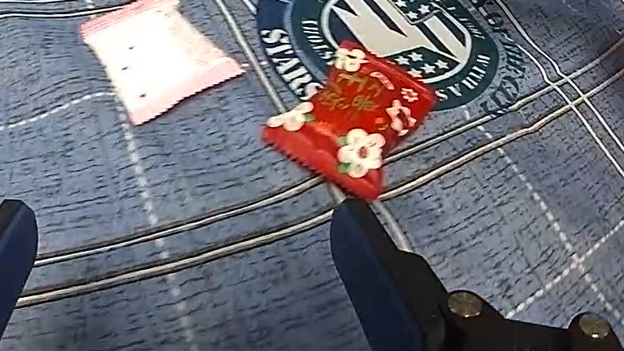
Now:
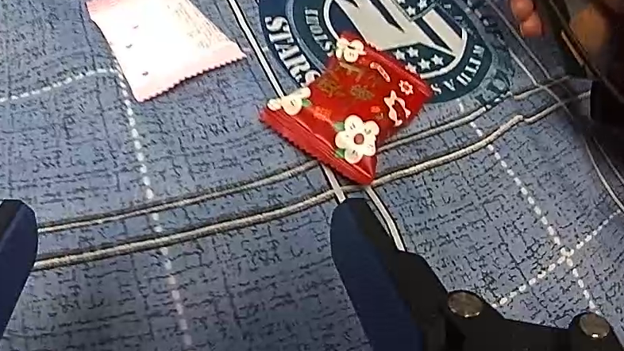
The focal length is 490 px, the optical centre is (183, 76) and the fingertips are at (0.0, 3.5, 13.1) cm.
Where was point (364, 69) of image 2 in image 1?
[365, 79]
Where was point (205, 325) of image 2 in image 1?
[216, 350]
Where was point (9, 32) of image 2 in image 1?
[4, 58]
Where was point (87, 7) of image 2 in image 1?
[81, 30]
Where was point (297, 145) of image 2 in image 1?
[300, 162]
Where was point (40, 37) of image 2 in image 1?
[35, 63]
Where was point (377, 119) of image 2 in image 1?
[381, 130]
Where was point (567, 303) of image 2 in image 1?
[584, 306]
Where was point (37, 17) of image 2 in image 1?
[31, 42]
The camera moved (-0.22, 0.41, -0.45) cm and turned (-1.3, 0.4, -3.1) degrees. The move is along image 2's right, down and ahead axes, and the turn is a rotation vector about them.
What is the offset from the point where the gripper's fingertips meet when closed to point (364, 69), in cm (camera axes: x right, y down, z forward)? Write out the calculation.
In image 1: (365, 79)
Lens distortion: small
Corrected for the turn = (365, 79) rotated by (1.3, -0.4, 3.1) degrees = (361, 78)
Shift in y = 78 − 69 = 9 px, too small to triangulate
Estimated depth ≈ 21.2 cm
Right of the camera ≈ 8.2 cm
Down from the camera ≈ -0.3 cm
From the fingertips = (right, down, depth) − fingertips = (8.2, -0.3, 21.2) − (0.0, 3.5, 13.1) = (8.2, -3.8, 8.1) cm
Between the fingers? no
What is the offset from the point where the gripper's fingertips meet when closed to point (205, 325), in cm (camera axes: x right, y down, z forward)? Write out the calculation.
In image 1: (216, 350)
Lens distortion: too large to triangulate
Estimated depth ≈ 15.2 cm
Right of the camera ≈ 0.7 cm
Down from the camera ≈ 8.5 cm
From the fingertips = (right, down, depth) − fingertips = (0.7, 8.5, 15.2) − (0.0, 3.5, 13.1) = (0.7, 5.0, 2.1) cm
Between the fingers? no
